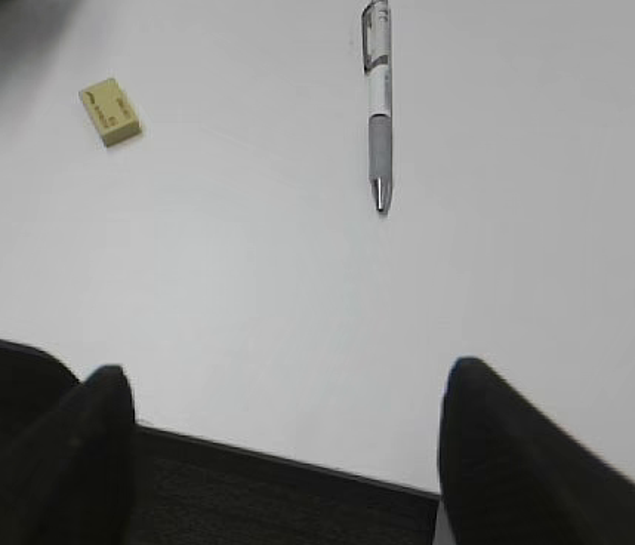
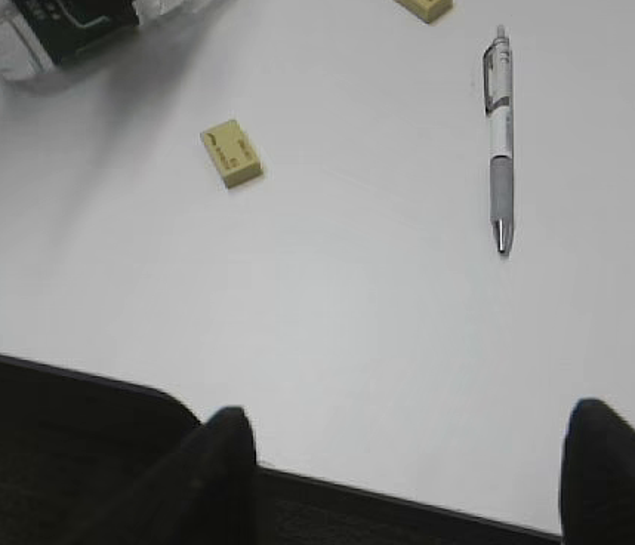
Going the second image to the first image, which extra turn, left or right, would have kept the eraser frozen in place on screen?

left

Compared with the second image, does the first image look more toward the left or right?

right

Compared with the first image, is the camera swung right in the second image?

no

